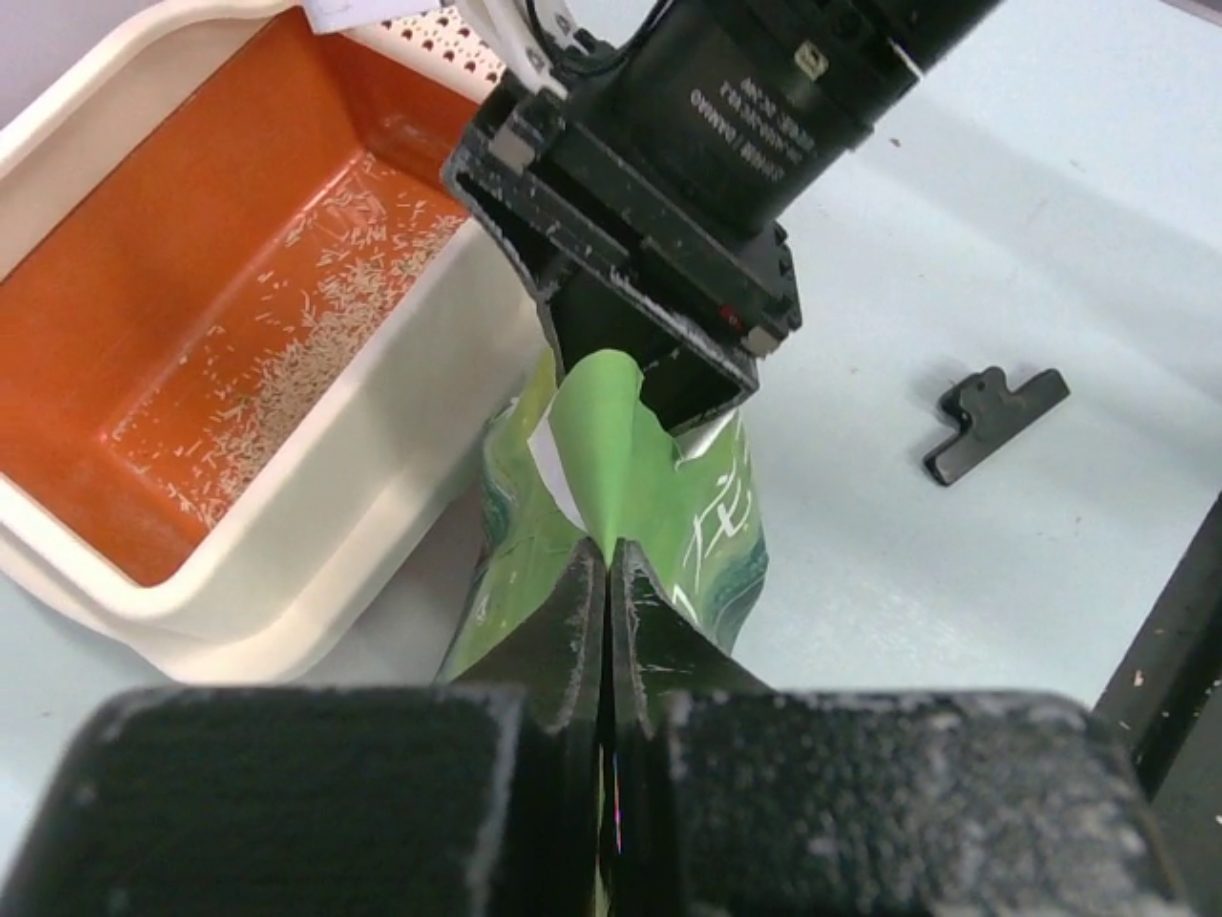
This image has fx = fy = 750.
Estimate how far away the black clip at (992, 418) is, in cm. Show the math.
Real size: about 4.4 cm
Edge pixels: (964, 381), (1009, 441)
Apparent size = sqrt((1009 - 964)^2 + (441 - 381)^2) = 75 px
Distance from the camera = focal length * real size / apparent size = 750 * 4.4 / 75 = 44.0 cm
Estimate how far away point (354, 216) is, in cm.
51.9
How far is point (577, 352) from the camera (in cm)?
22.4
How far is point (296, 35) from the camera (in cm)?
44.6
